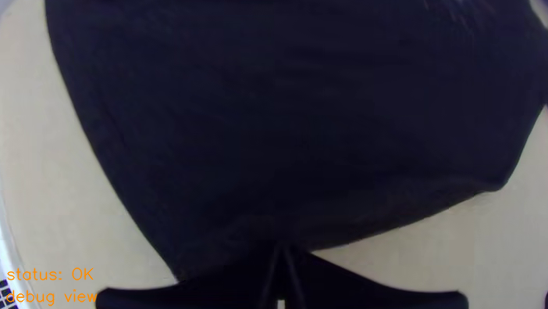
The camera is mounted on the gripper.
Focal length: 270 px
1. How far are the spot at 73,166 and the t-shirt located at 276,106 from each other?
176 mm
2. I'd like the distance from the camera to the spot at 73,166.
181 mm
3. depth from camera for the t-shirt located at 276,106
202 mm
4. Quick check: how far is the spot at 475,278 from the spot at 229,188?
251 mm
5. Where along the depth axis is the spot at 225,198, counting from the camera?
187 mm
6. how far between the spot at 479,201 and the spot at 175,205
273 mm
